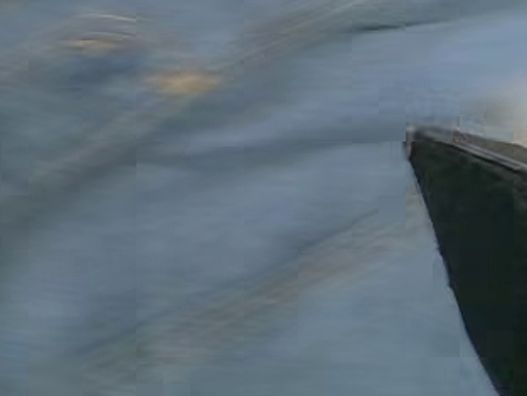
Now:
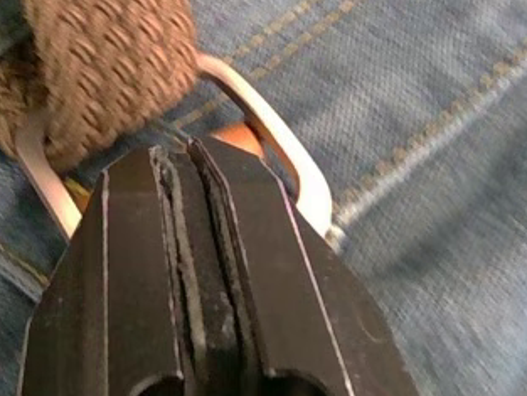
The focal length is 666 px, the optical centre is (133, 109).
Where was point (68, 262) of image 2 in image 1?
on the gripper
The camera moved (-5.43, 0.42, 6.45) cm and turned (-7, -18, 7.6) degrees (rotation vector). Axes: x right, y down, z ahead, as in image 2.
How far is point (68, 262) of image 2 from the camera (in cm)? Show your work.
In image 1: it moves with the camera, so can't triangulate
Depth ≈ 6.7 cm
